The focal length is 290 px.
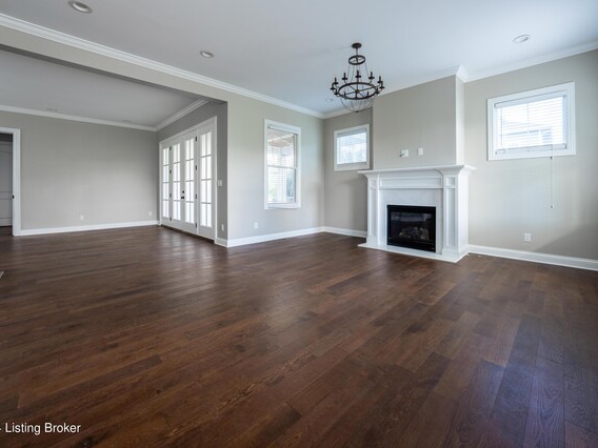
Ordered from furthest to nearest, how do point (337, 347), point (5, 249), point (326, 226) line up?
1. point (326, 226)
2. point (5, 249)
3. point (337, 347)

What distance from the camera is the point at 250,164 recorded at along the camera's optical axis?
5609 mm

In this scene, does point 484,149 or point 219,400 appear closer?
point 219,400

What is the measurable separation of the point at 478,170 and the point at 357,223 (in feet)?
8.53

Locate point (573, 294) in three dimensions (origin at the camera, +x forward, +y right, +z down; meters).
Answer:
(2.83, 2.71, 0.70)

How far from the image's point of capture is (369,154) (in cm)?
616

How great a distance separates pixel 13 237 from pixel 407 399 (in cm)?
831

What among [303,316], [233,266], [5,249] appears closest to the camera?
[303,316]

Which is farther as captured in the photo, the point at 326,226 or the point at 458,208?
the point at 326,226

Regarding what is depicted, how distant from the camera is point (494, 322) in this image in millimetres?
2246

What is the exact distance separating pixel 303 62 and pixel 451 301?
12.3ft

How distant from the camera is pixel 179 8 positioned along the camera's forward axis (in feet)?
9.95

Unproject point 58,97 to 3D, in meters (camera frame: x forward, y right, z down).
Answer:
(5.72, -4.77, -2.52)

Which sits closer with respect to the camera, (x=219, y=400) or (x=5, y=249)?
(x=219, y=400)

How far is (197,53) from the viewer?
3.97 meters

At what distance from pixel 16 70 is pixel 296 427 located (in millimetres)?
6443

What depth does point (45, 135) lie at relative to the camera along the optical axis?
6.80m

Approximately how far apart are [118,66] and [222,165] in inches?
82.7

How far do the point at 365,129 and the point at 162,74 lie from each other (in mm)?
3980

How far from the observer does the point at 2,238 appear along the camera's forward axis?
20.0 ft

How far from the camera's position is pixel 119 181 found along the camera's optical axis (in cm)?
790

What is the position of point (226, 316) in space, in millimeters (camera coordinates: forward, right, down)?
(2369, -594, 759)

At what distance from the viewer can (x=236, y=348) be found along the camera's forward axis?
1.86 metres
